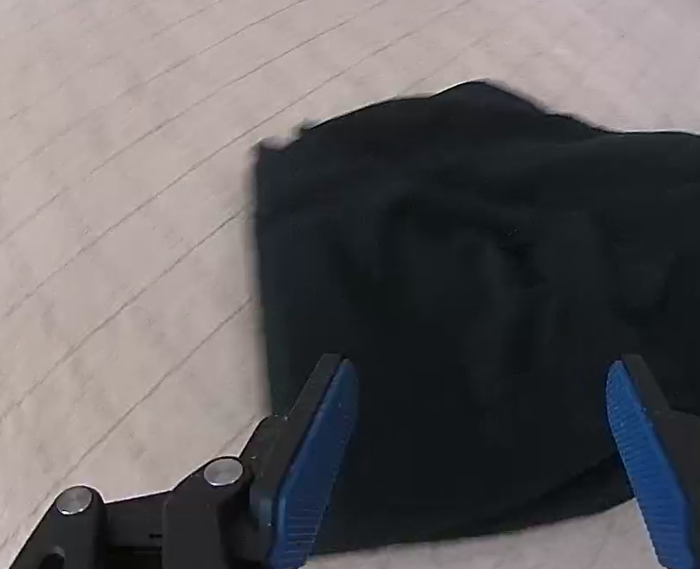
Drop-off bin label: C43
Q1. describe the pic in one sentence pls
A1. A gripper with two blue-padded fingers is over a dark, slightly wrinkled piece of fabric lying on a pale surface with stitched-looking lines.

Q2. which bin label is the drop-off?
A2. The drop-off bin label is C43.

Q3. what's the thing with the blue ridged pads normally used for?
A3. It's a gripper, used for grasping and holding objects.

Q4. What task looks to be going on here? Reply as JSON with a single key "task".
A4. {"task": "handling a piece of dark fabric, possibly to pick it up or fold it"}

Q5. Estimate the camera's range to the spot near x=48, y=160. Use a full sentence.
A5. The range from the camera to the spot near x=48, y=160 is 23.9 cm.

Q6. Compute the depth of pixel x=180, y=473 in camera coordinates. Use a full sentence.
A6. Along the camera's viewing axis, pixel x=180, y=473 is 18.3 cm out.

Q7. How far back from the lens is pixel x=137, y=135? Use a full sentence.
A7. Pixel x=137, y=135 lies at roughly 25.4 cm from the camera.

